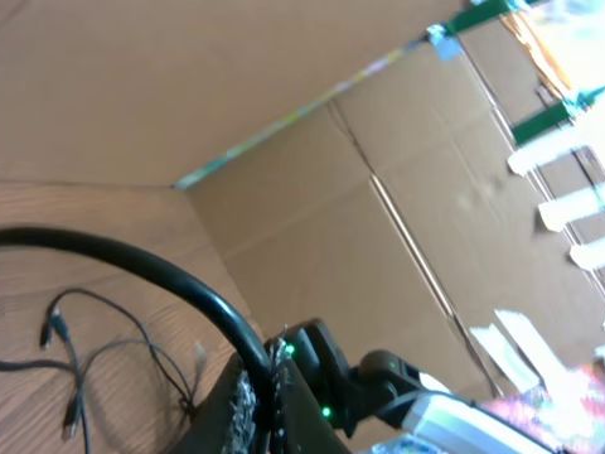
Question: How far away from the viewer does the spot at column 145, row 426 sit? Answer in centimetres.
Answer: 52.9 centimeters

Question: Estimate depth: the spot at column 40, row 434. Answer in centimetres.
Answer: 39.3 centimeters

Question: From the camera's point of view, which is nearer: the spot at column 483, row 72 or the spot at column 87, row 436?
Answer: the spot at column 87, row 436

Question: I need to know which is nearer the camera, the spot at column 352, row 49 or the spot at column 416, row 100.
Answer: the spot at column 352, row 49

Question: In three-dimensional space, how far apart are the spot at column 145, row 426 and the spot at column 416, row 100? Answer in centimetres.
Answer: 85.0 centimeters

Question: From where this photo was taken, how far away is the spot at column 596, row 38? Answer in centimetres.
Answer: 90.4 centimeters

